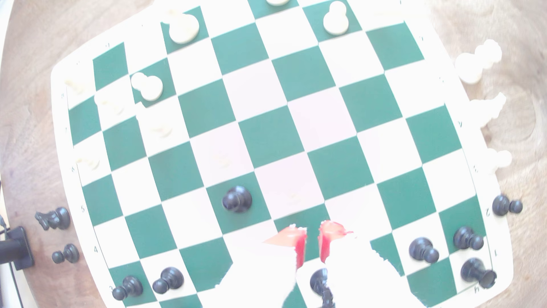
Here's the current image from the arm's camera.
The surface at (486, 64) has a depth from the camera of 20.9 cm.
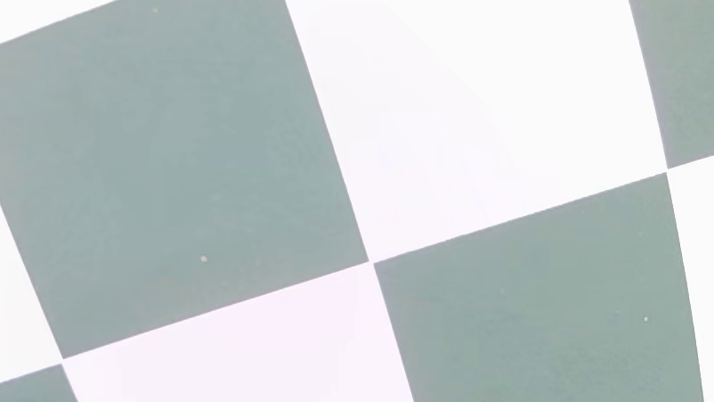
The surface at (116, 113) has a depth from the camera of 11.9 cm.
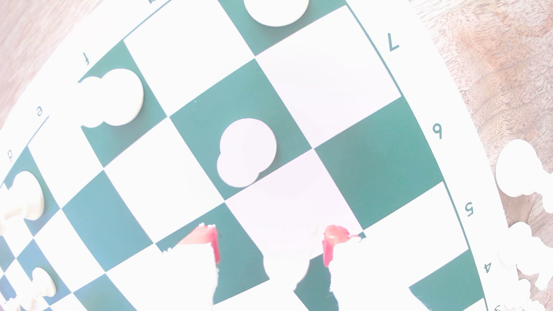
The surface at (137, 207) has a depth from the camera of 13.2 cm.
